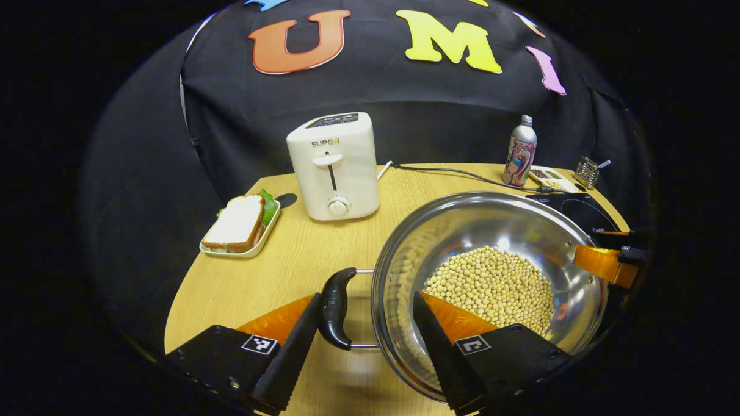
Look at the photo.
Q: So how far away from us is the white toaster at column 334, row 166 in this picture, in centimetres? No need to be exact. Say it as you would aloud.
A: twenty-four centimetres
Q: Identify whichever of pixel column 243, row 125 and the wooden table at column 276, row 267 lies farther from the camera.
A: pixel column 243, row 125
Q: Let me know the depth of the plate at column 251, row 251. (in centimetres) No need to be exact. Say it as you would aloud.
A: twenty-four centimetres
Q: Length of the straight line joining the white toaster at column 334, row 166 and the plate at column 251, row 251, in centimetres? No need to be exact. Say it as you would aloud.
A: eighteen centimetres
